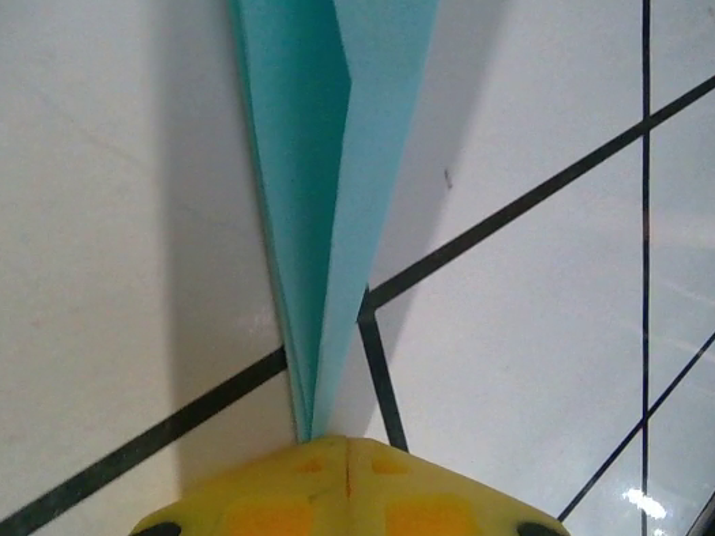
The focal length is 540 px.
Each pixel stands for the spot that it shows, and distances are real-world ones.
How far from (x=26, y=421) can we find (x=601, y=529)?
0.605 ft

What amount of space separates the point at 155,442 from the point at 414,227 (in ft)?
0.177

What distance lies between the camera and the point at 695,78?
0.515 ft

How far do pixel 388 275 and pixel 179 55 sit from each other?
0.159 ft

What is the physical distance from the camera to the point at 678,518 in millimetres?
238

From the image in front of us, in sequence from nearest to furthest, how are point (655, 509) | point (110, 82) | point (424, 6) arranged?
point (110, 82) < point (424, 6) < point (655, 509)

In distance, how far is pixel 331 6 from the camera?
73 millimetres

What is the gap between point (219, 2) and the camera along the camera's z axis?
66mm

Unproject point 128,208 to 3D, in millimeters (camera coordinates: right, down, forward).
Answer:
(-28, -7, 63)

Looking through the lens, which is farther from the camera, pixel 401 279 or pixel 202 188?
pixel 401 279

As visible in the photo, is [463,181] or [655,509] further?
[655,509]

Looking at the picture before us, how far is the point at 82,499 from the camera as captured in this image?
0.220ft

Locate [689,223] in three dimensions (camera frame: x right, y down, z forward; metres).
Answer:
(0.106, -0.014, 0.177)

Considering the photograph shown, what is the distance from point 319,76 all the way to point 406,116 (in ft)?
0.061

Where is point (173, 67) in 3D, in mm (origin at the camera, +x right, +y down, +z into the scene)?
(-22, -24, 64)

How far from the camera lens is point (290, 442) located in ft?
0.288

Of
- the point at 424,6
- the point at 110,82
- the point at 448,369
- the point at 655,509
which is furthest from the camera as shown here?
the point at 655,509

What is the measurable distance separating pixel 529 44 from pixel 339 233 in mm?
57

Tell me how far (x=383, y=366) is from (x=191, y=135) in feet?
0.174

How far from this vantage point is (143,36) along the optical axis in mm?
61

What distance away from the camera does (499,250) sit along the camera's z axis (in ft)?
0.371

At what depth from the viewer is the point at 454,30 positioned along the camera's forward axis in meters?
0.092

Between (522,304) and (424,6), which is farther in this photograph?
(522,304)
